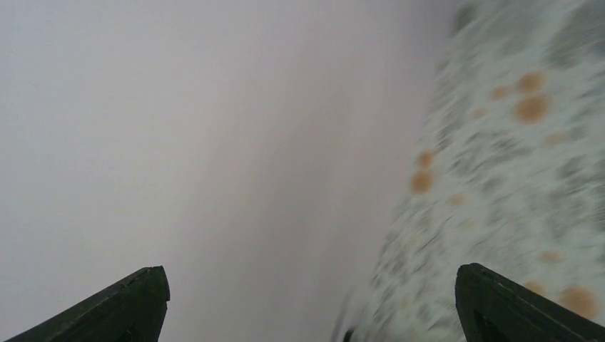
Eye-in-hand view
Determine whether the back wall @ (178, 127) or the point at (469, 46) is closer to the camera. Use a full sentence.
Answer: For the back wall @ (178, 127) versus the point at (469, 46), closer to the camera is the back wall @ (178, 127).
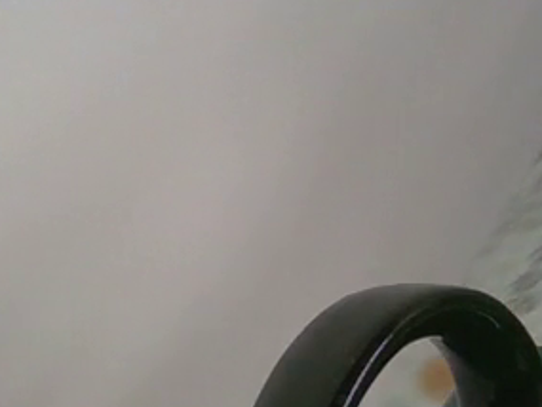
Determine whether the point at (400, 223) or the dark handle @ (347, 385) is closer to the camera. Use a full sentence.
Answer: For the point at (400, 223) versus the dark handle @ (347, 385), closer to the camera is the dark handle @ (347, 385).
